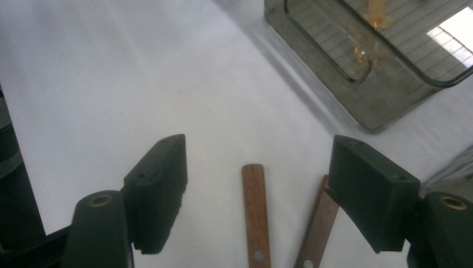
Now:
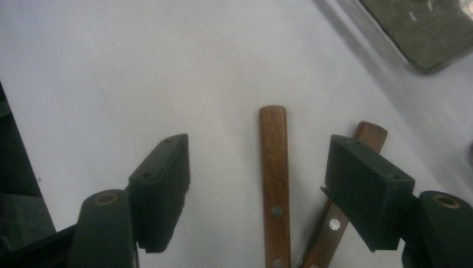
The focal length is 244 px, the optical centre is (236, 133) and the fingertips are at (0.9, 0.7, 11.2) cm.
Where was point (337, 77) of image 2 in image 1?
[304, 138]
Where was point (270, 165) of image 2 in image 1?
[252, 216]
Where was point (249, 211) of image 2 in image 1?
[236, 257]
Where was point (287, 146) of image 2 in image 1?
[265, 198]
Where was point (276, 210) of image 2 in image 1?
[258, 254]
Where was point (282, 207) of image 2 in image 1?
[264, 252]
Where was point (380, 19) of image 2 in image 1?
[334, 91]
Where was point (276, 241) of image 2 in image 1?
out of view
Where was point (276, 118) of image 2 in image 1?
[255, 175]
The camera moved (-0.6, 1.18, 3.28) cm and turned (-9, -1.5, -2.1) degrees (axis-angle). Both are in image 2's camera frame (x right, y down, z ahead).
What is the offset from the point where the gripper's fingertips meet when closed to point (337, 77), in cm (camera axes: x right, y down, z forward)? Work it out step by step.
Match in image 1: (304, 138)
Lens distortion: small
Without the rotation = (304, 138) rotated by (9, 1.5, 2.1) degrees = (312, 102)
Shift in x = 312 − 337 = -25 px
Pixels from centre = 312 − 236 = 76 px
Depth = (focal length × move right − pixels from centre × move ahead) ÷ shift = (244 × (-0.6) − 76 × 3.28) ÷ (-25) = (-146.4 − 249.28) ÷ (-25) = -395.68 ÷ (-25) = 15.8 cm
Right of the camera = (x − centre x) × depth ÷ focal length = (337 − 236) × 15.8 ÷ 244 = 6.5 cm
Down from the camera = (y − centre y) × depth ÷ focal length = (77 − 133) × 15.8 ÷ 244 = -3.6 cm
Offset = (right, down, depth) − fingertips = (6.5, -3.6, 15.8) − (0.9, 0.7, 11.2) = (5.6, -4.3, 4.6) cm
If I closed now, would that point be between the fingertips? no
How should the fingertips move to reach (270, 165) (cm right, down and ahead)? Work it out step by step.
Match in image 1: (252, 216)
Lens distortion: small
Without the rotation = (252, 216) rotated by (9, 1.5, 2.1) degrees = (255, 176)
Shift in x = 255 − 270 = -15 px
Pixels from centre = 255 − 236 = 19 px
Depth = (focal length × move right − pixels from centre × move ahead) ÷ shift = (244 × (-0.6) − 19 × 3.28) ÷ (-15) = (-146.4 − 62.32) ÷ (-15) = -208.72 ÷ (-15) = 13.9 cm
Right of the camera = (x − centre x) × depth ÷ focal length = (270 − 236) × 13.9 ÷ 244 = 1.9 cm
Down from the camera = (y − centre y) × depth ÷ focal length = (165 − 133) × 13.9 ÷ 244 = 1.8 cm
Offset = (right, down, depth) − fingertips = (1.9, 1.8, 13.9) − (0.9, 0.7, 11.2) = (1.0, 1.1, 2.7) cm
If I closed now, would that point be between the fingertips? no
